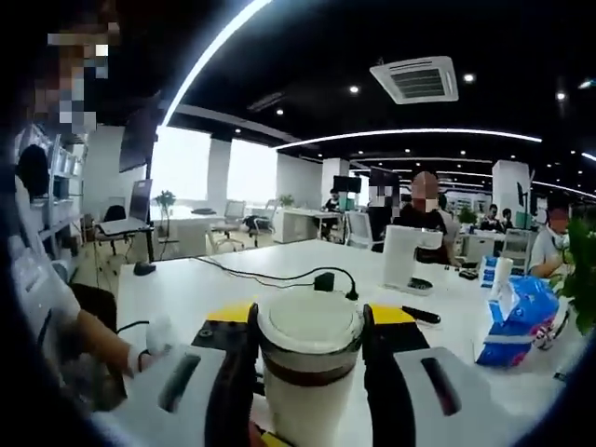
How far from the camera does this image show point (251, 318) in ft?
0.283

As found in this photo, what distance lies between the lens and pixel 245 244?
366.3 centimetres

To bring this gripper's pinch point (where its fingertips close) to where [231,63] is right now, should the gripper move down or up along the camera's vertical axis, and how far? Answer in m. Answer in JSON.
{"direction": "up", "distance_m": 2.361}

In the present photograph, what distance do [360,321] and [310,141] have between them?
550.8cm

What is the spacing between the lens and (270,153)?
5942 mm

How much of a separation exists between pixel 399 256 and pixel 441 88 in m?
2.572

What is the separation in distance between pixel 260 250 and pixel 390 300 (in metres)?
0.709

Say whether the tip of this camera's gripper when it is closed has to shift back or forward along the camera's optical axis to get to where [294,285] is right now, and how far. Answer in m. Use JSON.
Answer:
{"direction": "forward", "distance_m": 0.491}

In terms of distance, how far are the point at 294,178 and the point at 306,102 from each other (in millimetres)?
3017

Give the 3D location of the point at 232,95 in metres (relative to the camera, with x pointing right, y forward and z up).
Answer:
(-1.475, 3.087, 2.362)

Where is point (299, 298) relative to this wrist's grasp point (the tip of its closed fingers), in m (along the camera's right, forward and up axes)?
(-0.016, -0.024, 0.010)

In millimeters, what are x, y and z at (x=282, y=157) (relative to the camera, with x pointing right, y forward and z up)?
(-806, 5997, 1865)

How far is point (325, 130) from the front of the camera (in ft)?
15.571

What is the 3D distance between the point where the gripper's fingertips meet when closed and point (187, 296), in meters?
0.491

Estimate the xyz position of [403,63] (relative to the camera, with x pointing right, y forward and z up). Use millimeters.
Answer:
(1084, 1519, 1737)

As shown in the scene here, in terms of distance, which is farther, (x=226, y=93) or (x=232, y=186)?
(x=232, y=186)

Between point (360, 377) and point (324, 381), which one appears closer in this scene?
point (324, 381)

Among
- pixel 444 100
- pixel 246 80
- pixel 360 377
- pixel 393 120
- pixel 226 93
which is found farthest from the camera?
pixel 393 120

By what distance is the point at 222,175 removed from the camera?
15.827 ft

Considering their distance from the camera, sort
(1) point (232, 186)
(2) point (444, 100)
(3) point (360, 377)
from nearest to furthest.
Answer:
1. (3) point (360, 377)
2. (2) point (444, 100)
3. (1) point (232, 186)

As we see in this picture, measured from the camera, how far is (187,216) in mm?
2168

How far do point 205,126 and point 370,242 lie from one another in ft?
15.381

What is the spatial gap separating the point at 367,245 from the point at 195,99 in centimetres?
417.4

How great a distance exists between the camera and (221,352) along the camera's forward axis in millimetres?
57

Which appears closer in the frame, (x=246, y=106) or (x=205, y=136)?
(x=246, y=106)

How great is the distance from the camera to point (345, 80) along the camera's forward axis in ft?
8.262

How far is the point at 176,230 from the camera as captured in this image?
2376 mm
